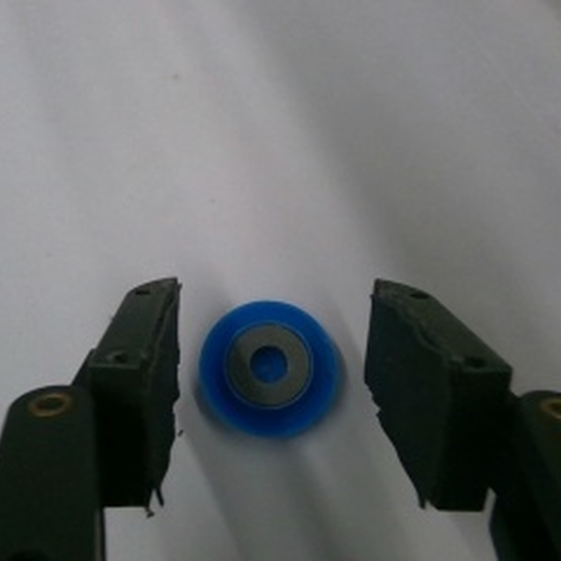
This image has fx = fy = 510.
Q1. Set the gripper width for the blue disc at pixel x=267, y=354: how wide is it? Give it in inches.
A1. 1.2 inches

